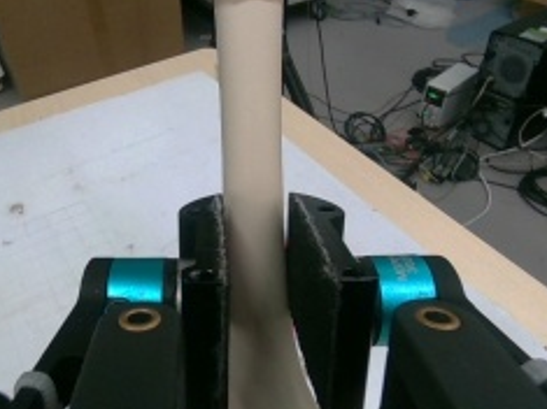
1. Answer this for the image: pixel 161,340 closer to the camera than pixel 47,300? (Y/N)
Y
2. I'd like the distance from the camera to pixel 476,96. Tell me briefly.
Pixel 476,96 appears at a camera distance of 1747 millimetres.
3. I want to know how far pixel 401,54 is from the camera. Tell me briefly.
Measured from the camera, pixel 401,54 is 2272 millimetres away.
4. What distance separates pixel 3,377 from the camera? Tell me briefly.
Pixel 3,377 has a depth from the camera of 391 millimetres.
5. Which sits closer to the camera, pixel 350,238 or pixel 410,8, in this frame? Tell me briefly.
Measured from the camera, the closer of pixel 350,238 and pixel 410,8 is pixel 350,238.
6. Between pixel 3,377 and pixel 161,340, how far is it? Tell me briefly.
In the real scene, pixel 161,340 and pixel 3,377 are separated by 413 millimetres, point to point.
